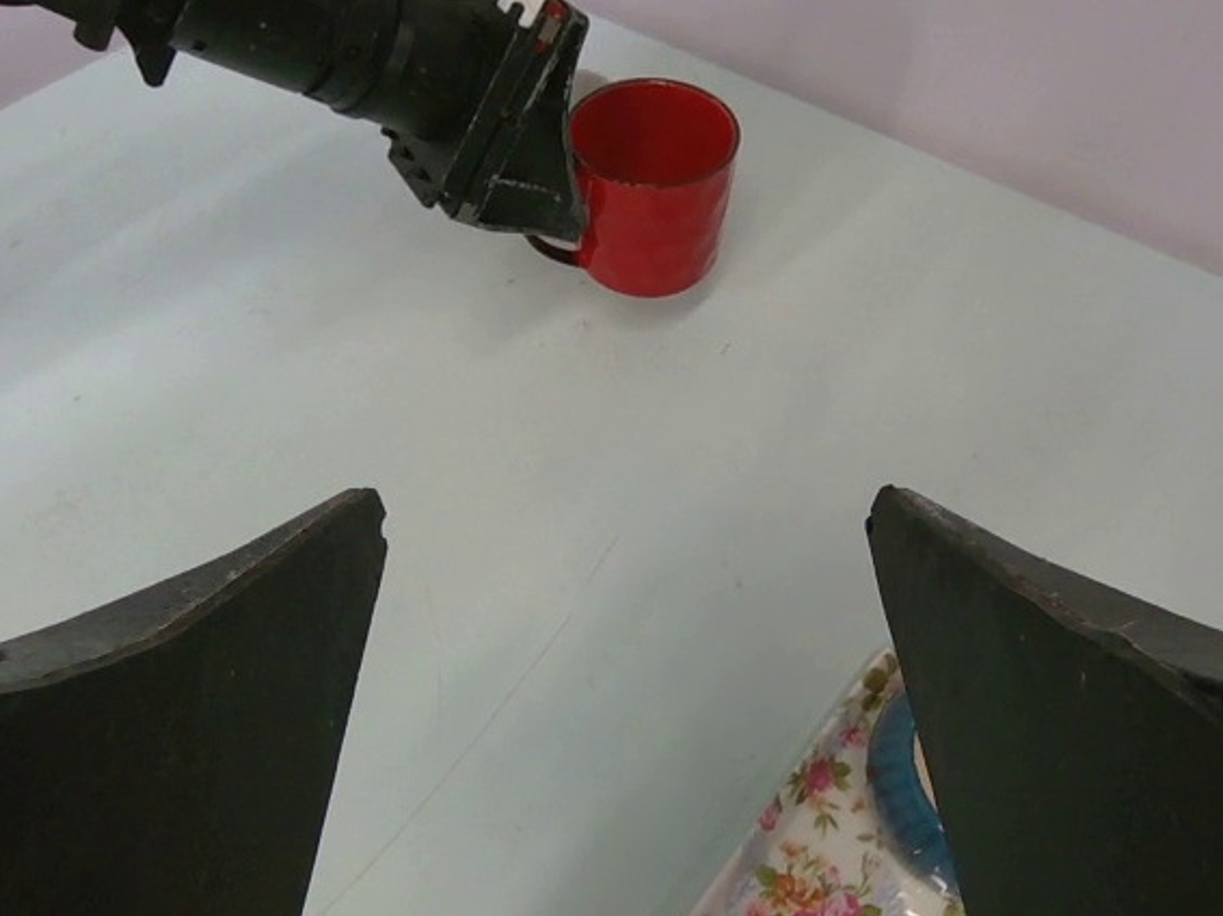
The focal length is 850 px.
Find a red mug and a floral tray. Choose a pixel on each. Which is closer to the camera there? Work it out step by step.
Red mug: pixel (653, 137), depth ≈ 47.2 cm
Floral tray: pixel (845, 847), depth ≈ 34.6 cm
Depths: 34.6 < 47.2
Closer: floral tray
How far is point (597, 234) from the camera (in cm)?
43.9
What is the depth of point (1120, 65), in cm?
48.1
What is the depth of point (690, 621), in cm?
41.0
